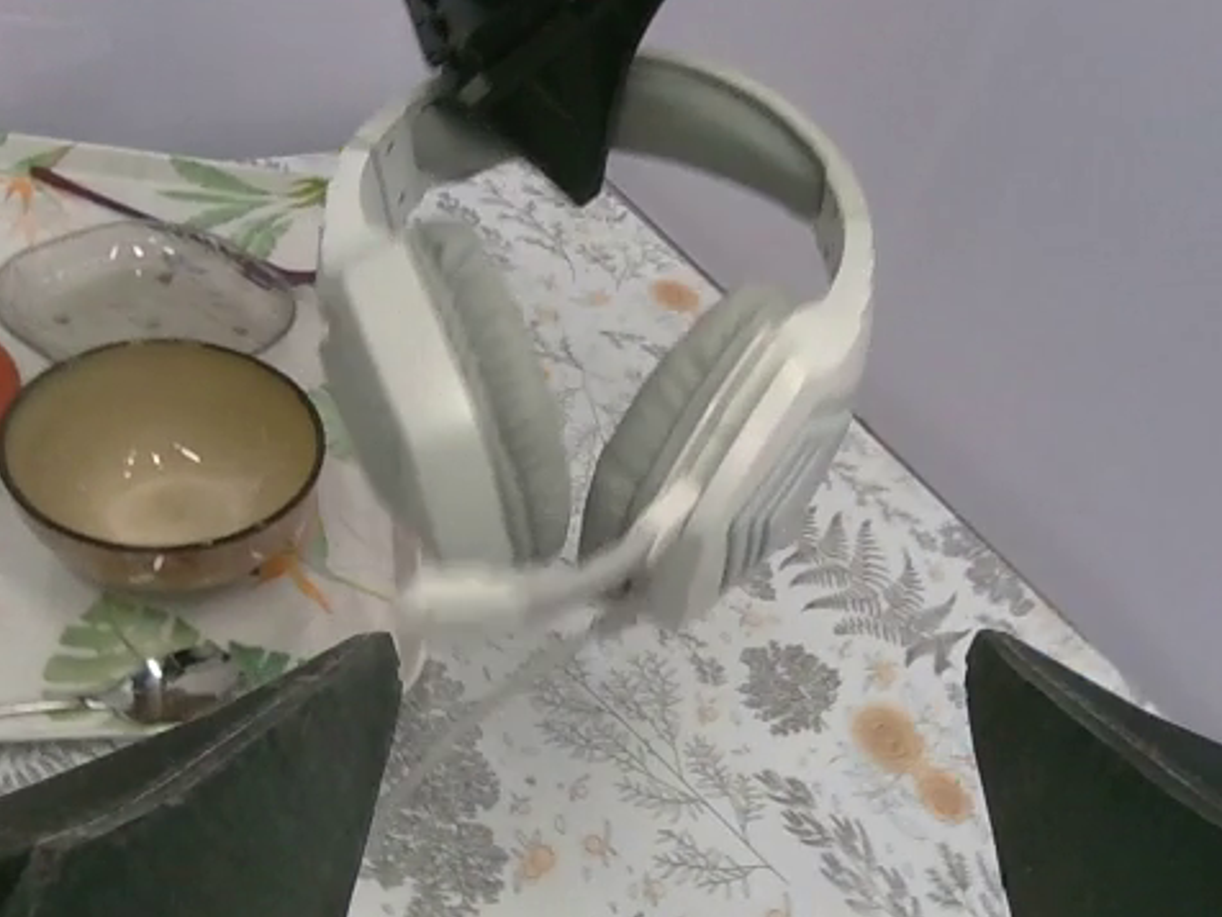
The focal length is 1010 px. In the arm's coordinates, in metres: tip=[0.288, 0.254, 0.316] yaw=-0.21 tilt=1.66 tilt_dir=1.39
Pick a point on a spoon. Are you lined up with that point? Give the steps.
Spoon: at (178, 684)
Where the gripper would land if it went straight down: below the image
Offset right in the image ≈ -0.151 m
Offset up in the image ≈ 0.163 m
Image right, in the arm's axes = (cos(yaw), sin(yaw)) = (cos(-0.21), sin(-0.21)) = (0.978, -0.208)
Image up, in the arm's axes = (-sin(yaw), cos(yaw)) = (0.208, 0.978)
Move = offset right × image right + offset up × image up = -0.151 × (0.978, -0.208) + 0.163 × (0.208, 0.978) = (-0.114, 0.191) m
Goal = tip + move = (0.288, 0.254) + (-0.114, 0.191) = (0.174, 0.445) m
Distance to move = √((-0.114)² + 0.191²) = 0.222 m
Lined up (within 0.02 m)? 0.222 ≥ 0.02, so no
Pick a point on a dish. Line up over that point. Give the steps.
Dish: at (160, 463)
Where the gripper would land if it went straight down: below the image
Offset right in the image ≈ -0.198 m
Offset up in the image ≈ 0.276 m
Image right, in the arm's axes = (cos(yaw), sin(yaw)) = (cos(-0.21), sin(-0.21)) = (0.978, -0.208)
Image up, in the arm's axes = (-sin(yaw), cos(yaw)) = (0.208, 0.978)
Move = offset right × image right + offset up × image up = -0.198 × (0.978, -0.208) + 0.276 × (0.208, 0.978) = (-0.136, 0.311) m
Goal = tip + move = (0.288, 0.254) + (-0.136, 0.311) = (0.152, 0.565) m
Distance to move = √((-0.136)² + 0.311²) = 0.339 m
Lined up already (within 0.02 m)? 0.339 ≥ 0.02, so no
